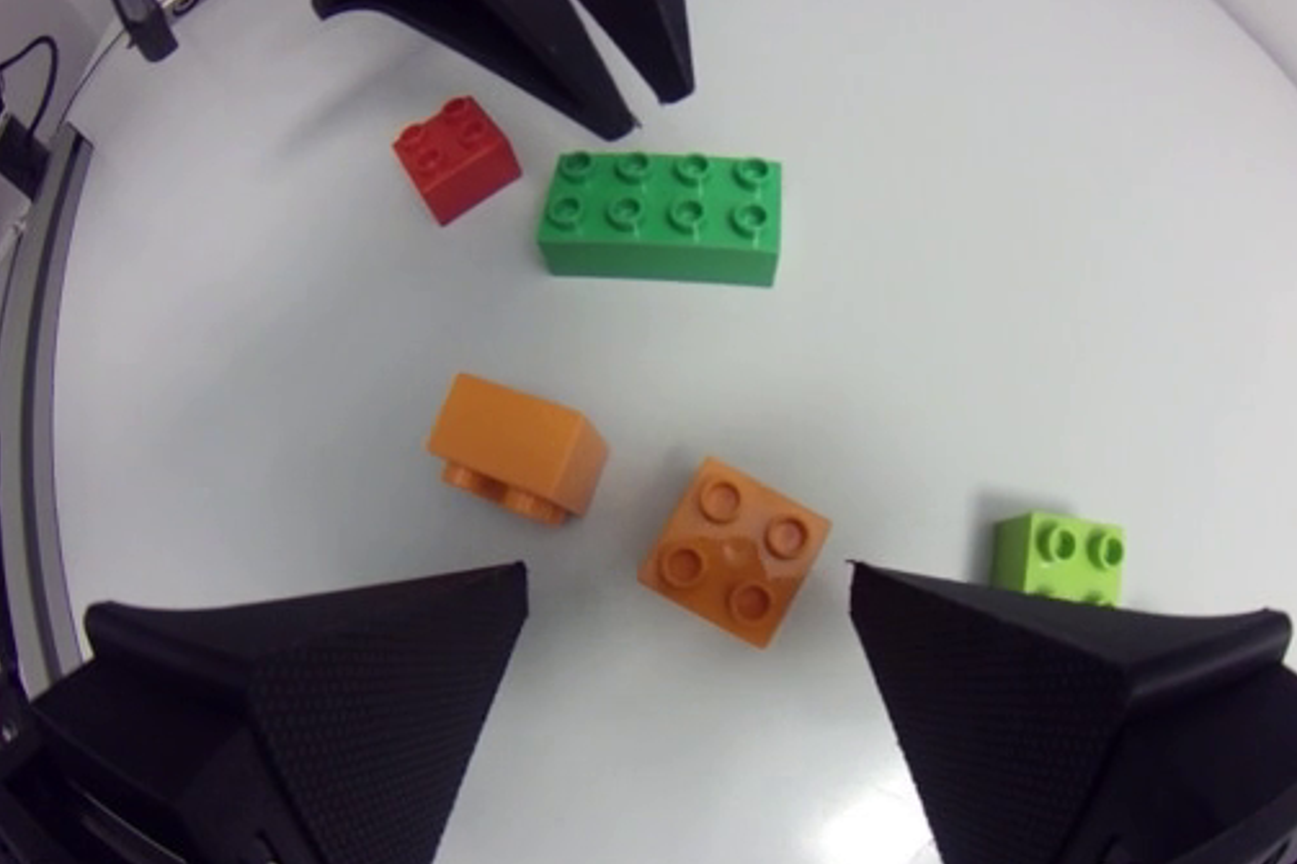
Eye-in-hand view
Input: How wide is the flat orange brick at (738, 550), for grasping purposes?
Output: About 32 mm, judging by the image.
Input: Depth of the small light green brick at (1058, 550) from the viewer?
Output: About 120 mm from the camera.
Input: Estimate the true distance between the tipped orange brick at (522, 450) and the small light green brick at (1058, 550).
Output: Best guess: 125 mm.
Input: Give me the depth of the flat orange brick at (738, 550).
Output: Approximately 122 mm.
